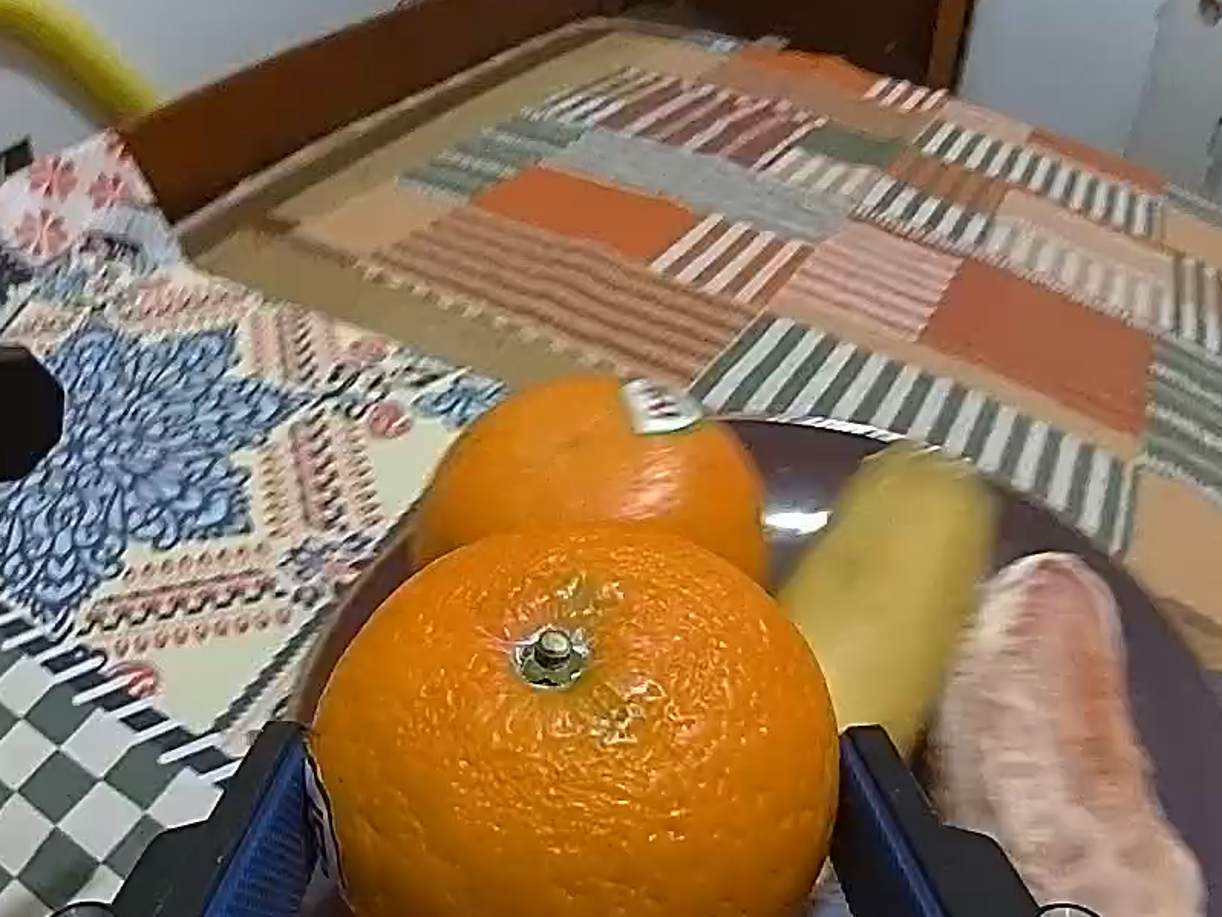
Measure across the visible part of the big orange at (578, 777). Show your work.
Physical size: about 5.6 cm
Opposite edges: (326, 794), (835, 761)
Size in pixels = sqrt((835 - 326)^2 + (794 - 761)^2) = 510 px
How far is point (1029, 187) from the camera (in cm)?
87.7
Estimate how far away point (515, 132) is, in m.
0.894
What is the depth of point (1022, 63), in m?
1.640
